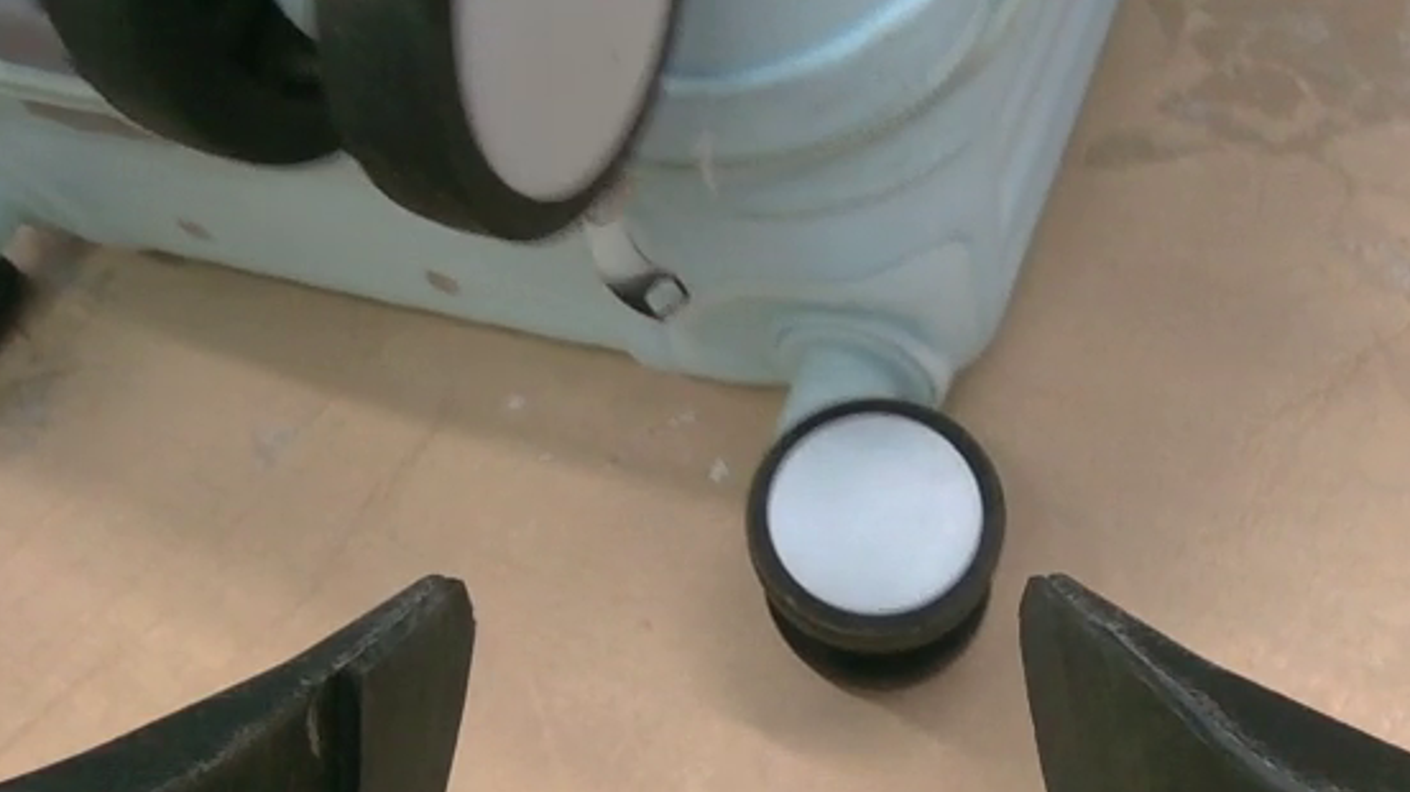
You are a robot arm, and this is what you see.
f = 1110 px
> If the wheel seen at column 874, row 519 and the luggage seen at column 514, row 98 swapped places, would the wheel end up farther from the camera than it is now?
no
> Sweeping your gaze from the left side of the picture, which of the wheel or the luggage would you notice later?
the wheel
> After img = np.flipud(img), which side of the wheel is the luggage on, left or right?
left
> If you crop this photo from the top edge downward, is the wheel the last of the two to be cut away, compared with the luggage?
yes
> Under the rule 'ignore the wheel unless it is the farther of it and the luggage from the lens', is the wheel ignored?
no
